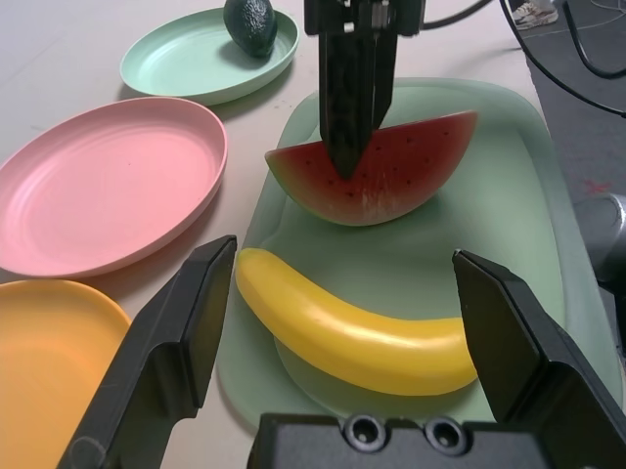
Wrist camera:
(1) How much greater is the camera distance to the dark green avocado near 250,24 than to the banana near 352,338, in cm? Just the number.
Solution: 23.5
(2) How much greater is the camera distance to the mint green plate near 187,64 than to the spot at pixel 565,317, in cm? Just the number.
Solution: 23.8
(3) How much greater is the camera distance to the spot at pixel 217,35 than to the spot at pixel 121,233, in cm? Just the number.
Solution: 19.1
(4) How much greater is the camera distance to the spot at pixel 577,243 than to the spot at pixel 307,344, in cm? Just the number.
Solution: 5.3
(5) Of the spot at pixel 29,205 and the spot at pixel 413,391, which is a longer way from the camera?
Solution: spot at pixel 29,205
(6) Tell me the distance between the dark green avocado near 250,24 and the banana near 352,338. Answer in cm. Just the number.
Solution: 37.2
